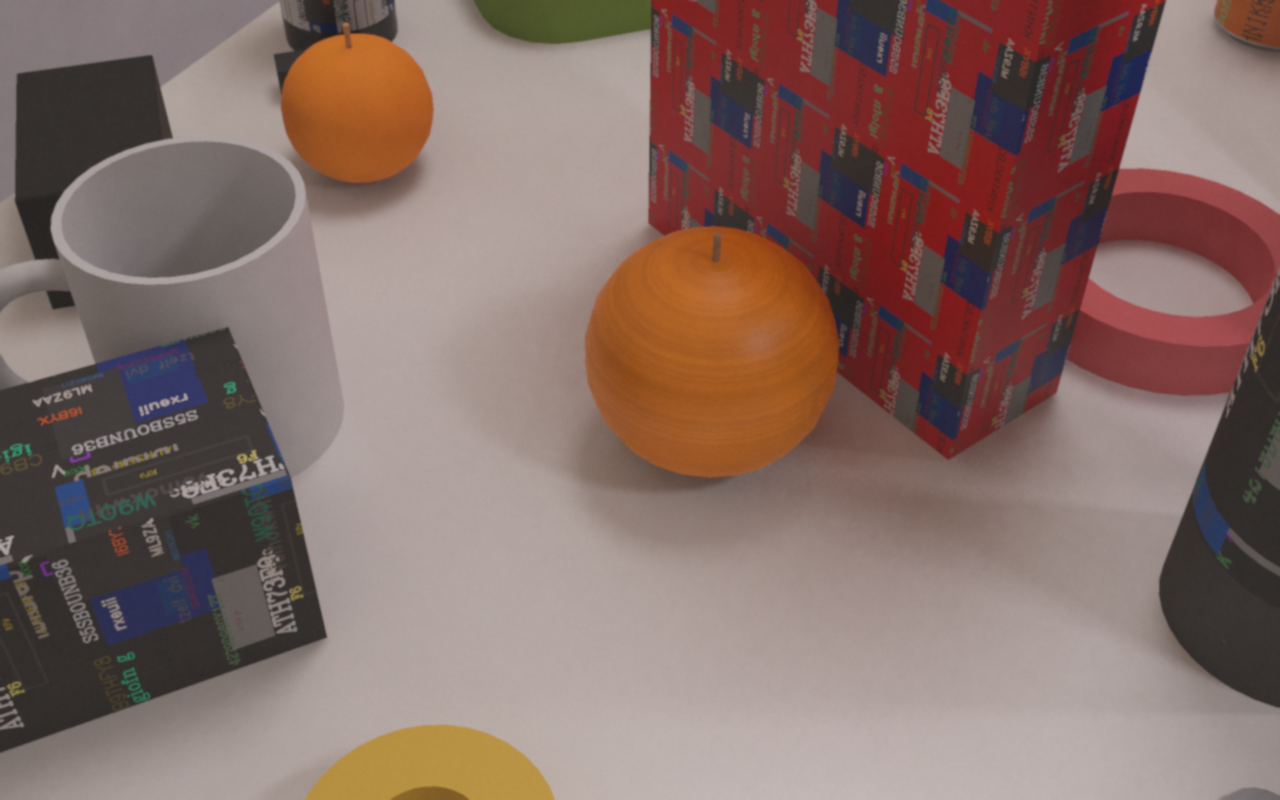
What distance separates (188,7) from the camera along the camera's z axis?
1097mm

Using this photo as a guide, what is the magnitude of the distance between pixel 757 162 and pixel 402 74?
6.35 inches

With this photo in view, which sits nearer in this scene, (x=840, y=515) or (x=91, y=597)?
(x=91, y=597)

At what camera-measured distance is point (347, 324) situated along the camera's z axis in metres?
0.560

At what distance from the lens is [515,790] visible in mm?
395

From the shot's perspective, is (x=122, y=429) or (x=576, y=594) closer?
(x=122, y=429)

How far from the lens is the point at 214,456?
0.408 m

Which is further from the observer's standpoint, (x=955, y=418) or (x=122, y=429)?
(x=955, y=418)

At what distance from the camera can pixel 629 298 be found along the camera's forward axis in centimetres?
46.5

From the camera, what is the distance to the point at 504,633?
45.6 cm

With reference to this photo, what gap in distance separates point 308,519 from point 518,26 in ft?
1.028

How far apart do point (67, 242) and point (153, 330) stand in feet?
0.143

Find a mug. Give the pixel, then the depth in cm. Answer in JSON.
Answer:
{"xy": [194, 231], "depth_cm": 50.9}

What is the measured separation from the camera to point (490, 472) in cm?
50.5

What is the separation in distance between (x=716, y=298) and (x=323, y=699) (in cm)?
16.9

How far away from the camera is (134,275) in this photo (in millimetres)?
504

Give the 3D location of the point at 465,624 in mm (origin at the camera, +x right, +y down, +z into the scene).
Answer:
(-54, 70, 458)

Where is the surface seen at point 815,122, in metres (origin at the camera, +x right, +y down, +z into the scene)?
(0.058, -0.092, 0.490)
